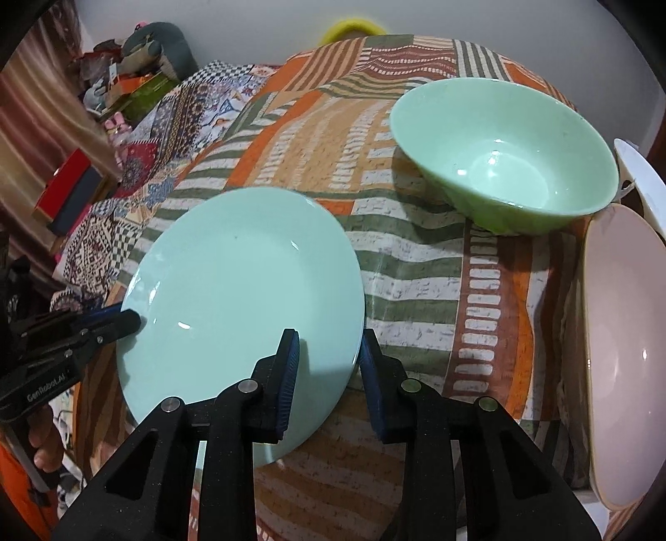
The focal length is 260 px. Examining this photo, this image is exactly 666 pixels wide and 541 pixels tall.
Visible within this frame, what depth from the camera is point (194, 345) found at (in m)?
0.141

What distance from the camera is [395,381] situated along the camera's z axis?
8.0cm

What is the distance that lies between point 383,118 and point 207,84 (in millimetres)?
673

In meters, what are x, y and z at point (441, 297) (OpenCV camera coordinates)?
(0.055, 0.010, 0.113)

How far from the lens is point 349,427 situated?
10.0cm

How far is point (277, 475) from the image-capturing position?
9.9cm

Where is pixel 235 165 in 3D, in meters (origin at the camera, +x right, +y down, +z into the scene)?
(-0.082, -0.101, 0.209)

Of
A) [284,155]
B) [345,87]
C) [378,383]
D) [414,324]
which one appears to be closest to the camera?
[378,383]

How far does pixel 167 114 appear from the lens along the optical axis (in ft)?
1.797

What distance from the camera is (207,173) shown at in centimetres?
21.7

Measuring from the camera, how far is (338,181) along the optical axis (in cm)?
17.0

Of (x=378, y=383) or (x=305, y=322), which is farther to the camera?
(x=305, y=322)

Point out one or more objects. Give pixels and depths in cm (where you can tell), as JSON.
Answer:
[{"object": "white dish", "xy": [641, 179]}, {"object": "pale pink dish", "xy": [624, 354]}, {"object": "plate", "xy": [242, 291], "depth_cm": 14.8}, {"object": "green bowl", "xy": [504, 158], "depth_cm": 13.4}]

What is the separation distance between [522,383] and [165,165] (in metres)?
0.800

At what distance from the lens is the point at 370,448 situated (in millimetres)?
91

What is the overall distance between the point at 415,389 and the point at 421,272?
0.067 m

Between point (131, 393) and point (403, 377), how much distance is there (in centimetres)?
16.4
